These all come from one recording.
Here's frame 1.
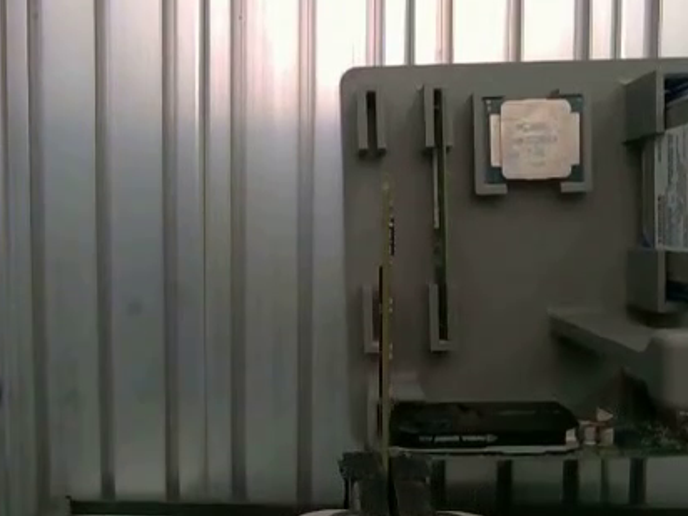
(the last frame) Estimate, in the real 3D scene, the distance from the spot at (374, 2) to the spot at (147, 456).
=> roughly 29.5 centimeters
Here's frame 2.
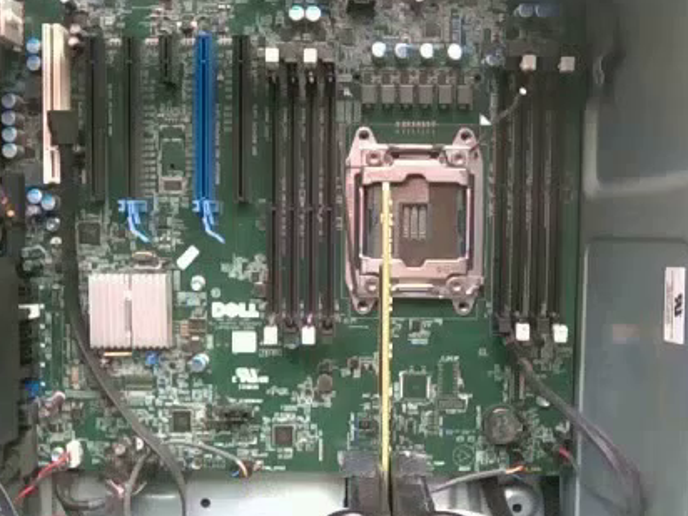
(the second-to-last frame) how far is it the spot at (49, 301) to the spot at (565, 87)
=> roughly 31.8 centimeters
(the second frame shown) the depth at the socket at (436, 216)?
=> roughly 36.1 centimeters
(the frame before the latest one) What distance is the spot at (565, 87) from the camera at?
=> roughly 36.3 centimeters
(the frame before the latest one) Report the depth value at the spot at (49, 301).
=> roughly 38.3 centimeters
